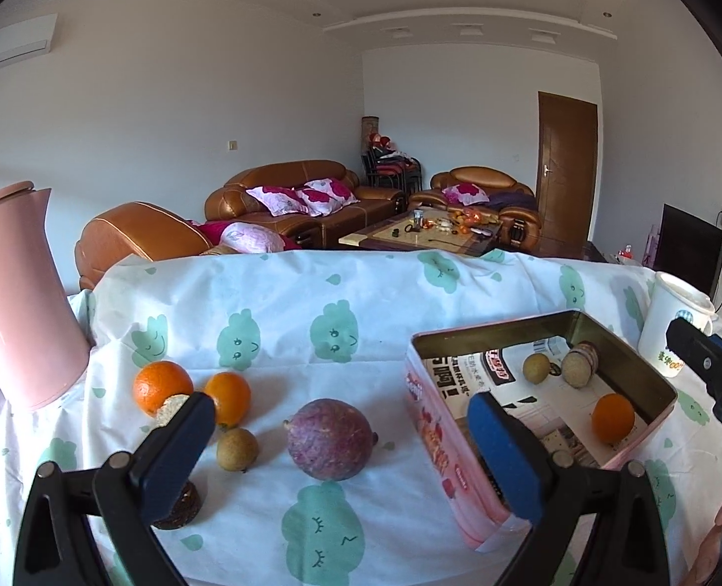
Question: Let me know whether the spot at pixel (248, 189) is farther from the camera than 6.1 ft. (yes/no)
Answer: Yes

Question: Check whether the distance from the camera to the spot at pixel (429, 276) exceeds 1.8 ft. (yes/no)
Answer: No

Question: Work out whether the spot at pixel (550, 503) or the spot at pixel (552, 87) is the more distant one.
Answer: The spot at pixel (552, 87)

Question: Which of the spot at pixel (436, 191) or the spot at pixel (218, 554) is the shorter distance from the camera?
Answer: The spot at pixel (218, 554)

